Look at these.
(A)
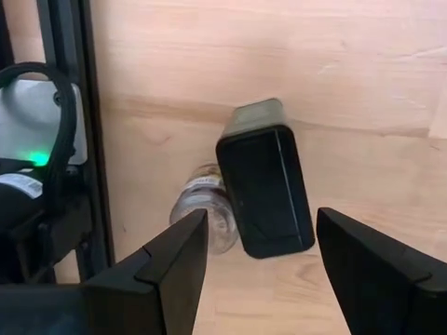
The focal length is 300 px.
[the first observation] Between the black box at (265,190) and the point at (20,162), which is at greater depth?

The point at (20,162).

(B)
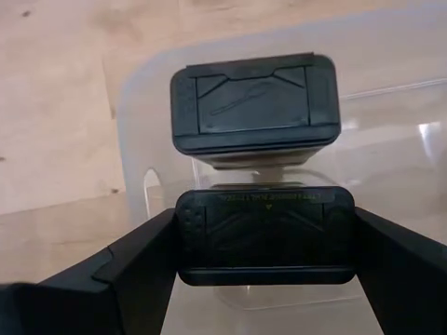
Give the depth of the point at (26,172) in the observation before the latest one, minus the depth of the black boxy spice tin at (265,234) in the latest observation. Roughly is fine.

8cm.

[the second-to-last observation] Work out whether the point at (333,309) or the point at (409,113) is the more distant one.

The point at (333,309).

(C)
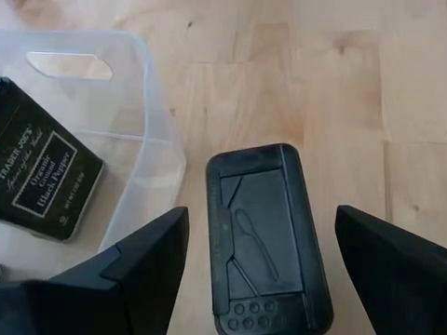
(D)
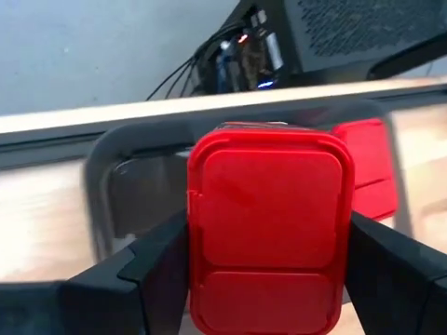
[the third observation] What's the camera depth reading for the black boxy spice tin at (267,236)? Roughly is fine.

8cm.

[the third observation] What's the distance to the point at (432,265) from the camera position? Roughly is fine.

6cm.

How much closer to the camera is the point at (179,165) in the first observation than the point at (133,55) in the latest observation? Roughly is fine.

88cm.

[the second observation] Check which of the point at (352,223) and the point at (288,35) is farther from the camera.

The point at (288,35).

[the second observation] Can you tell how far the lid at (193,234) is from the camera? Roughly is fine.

9cm.

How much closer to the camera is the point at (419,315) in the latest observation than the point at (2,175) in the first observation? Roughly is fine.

11cm.

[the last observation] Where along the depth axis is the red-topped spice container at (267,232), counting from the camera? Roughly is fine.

8cm.

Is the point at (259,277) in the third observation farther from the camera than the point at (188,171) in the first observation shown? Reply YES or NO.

NO.

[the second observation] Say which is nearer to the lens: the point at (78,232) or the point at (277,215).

The point at (277,215).

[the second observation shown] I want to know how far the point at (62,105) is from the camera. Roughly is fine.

21cm.

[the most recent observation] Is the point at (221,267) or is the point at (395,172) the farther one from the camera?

The point at (395,172).

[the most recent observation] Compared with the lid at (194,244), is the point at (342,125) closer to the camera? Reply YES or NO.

NO.

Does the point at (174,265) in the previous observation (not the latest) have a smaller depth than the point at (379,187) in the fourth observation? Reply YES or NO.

YES.

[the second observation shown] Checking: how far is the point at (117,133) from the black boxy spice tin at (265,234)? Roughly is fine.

14cm.

